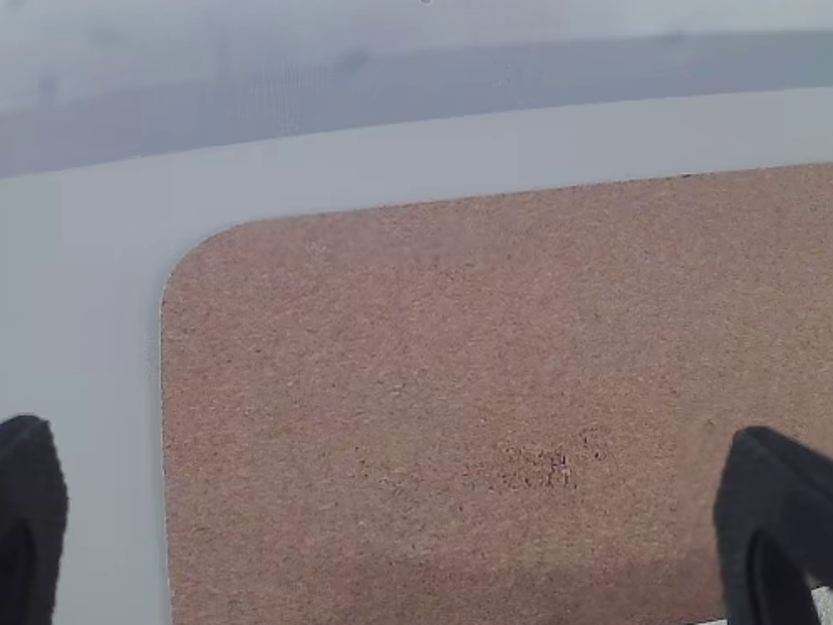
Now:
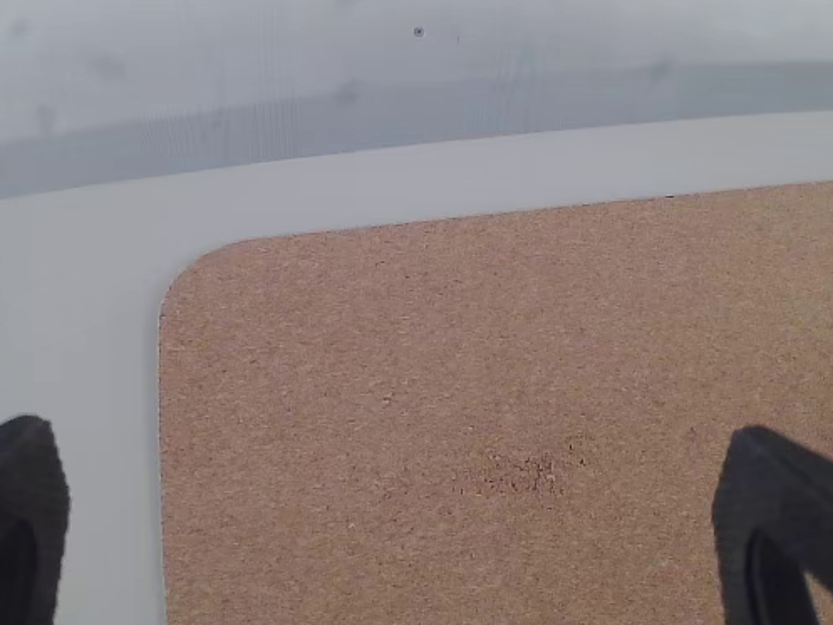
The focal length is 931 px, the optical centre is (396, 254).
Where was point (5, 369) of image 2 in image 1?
[4, 360]
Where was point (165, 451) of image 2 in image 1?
[168, 446]
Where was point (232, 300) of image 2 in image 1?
[236, 287]
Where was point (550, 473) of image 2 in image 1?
[565, 467]
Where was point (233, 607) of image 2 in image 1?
[240, 608]
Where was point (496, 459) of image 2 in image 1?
[510, 453]
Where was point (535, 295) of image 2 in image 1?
[549, 280]
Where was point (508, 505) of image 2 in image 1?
[522, 501]
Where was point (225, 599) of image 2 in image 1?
[231, 599]
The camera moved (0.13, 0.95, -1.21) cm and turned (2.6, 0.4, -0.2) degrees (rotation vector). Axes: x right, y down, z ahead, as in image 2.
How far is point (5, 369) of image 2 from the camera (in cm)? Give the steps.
In image 1: (4, 360)
Lens distortion: too large to triangulate
Depth by eye: about 34.1 cm
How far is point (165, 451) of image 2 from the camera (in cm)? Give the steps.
In image 1: (168, 446)
Lens distortion: too large to triangulate
Depth by eye: about 31.7 cm
